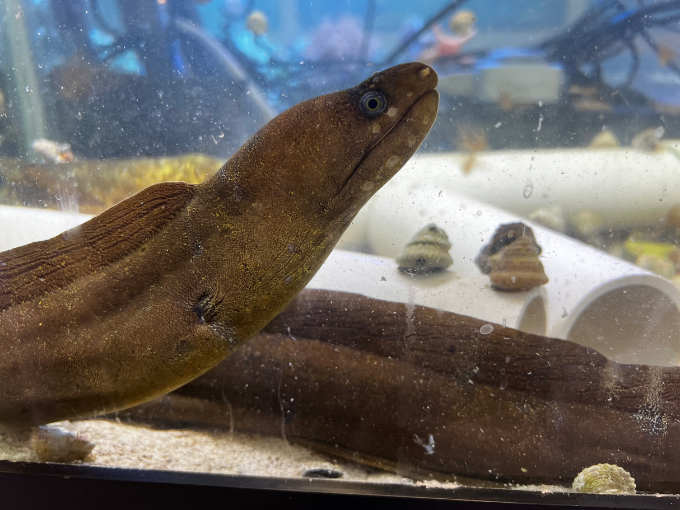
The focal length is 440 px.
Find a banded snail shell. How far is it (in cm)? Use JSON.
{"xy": [604, 480], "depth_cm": 15.5}
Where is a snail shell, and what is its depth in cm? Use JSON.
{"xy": [503, 241], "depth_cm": 18.6}
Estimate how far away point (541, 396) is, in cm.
17.5
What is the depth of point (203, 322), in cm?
15.1
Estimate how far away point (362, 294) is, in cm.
19.8
